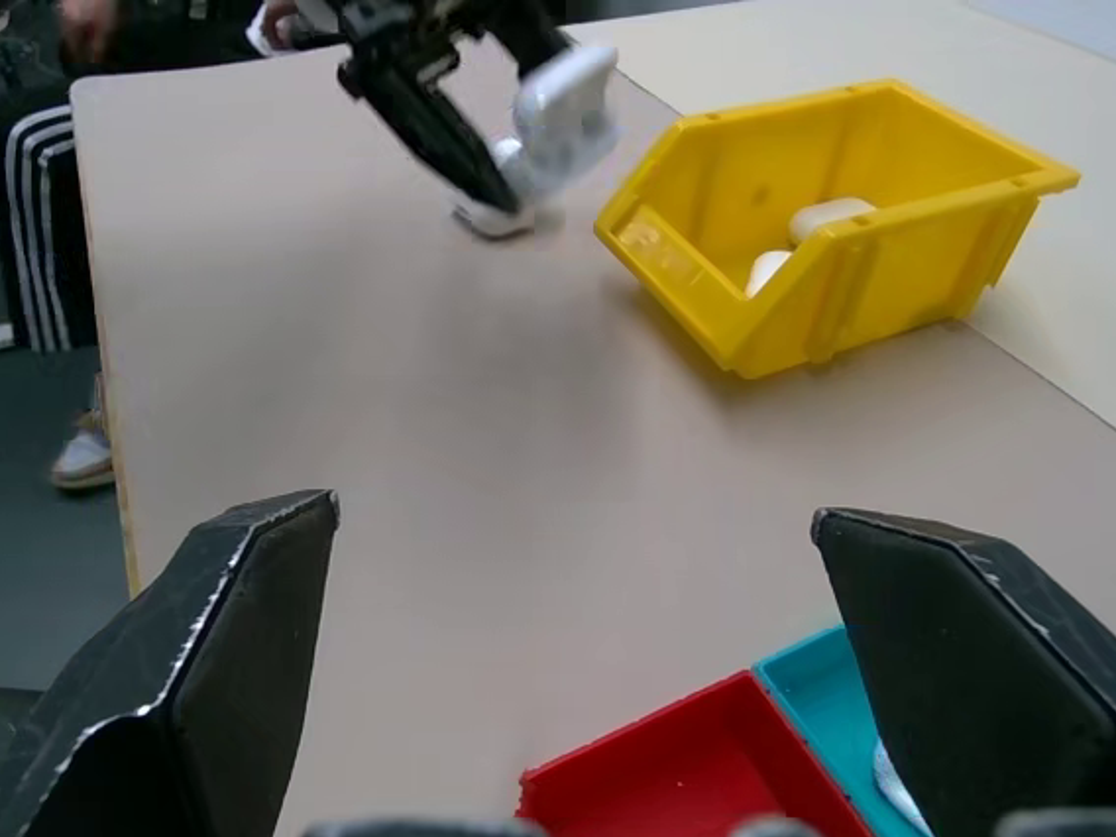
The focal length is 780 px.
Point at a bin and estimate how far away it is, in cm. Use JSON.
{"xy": [716, 191], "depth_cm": 37.8}
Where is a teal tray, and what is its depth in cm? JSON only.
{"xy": [812, 678], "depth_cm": 23.1}
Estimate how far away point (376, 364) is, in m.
0.353
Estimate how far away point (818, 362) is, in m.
0.354
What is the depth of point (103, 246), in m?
0.426
